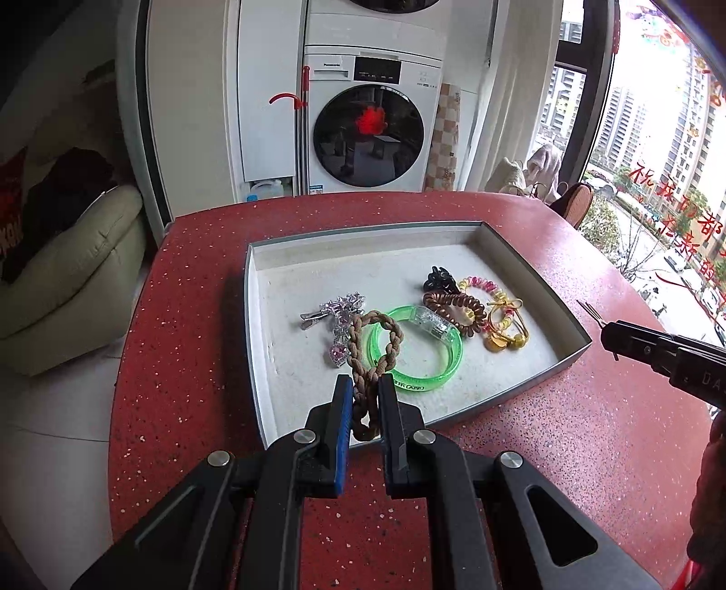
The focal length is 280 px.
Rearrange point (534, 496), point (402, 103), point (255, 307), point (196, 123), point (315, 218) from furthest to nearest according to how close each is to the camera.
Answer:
point (402, 103) → point (196, 123) → point (315, 218) → point (255, 307) → point (534, 496)

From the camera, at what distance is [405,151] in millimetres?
1139

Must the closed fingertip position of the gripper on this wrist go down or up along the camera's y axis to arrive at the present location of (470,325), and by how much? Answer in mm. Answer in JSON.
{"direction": "up", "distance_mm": 22}

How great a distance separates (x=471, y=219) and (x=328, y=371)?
34.4 cm

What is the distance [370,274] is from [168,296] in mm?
226

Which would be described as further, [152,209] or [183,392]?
[152,209]

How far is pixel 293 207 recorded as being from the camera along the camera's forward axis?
0.39 meters

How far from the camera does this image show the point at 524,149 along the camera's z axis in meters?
0.91

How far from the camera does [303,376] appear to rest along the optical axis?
0.20 metres

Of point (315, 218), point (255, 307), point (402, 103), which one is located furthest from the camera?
point (402, 103)

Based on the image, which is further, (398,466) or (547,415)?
(547,415)

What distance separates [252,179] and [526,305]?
1.21 meters

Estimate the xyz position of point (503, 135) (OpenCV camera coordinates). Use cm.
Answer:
(60.8, -77.4, 95.2)

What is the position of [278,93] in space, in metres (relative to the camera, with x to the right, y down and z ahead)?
(-0.347, -0.860, 0.822)

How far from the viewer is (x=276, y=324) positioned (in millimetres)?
235

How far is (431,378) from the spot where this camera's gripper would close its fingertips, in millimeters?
82

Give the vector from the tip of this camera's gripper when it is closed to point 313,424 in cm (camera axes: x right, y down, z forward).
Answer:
(-1.7, 0.3, -4.5)

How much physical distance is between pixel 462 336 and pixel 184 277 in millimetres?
304

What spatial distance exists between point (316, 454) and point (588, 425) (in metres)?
0.26

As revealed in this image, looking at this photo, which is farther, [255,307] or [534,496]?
[255,307]

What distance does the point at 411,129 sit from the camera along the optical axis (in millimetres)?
1061

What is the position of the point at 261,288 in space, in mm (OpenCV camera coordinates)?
(-104, -22, 265)

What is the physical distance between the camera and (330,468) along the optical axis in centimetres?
6.6

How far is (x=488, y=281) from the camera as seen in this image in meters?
0.28

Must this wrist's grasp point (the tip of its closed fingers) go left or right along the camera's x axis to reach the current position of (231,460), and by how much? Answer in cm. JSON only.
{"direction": "left", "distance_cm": 3.6}

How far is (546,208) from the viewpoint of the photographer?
514mm

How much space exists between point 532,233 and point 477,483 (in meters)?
0.47
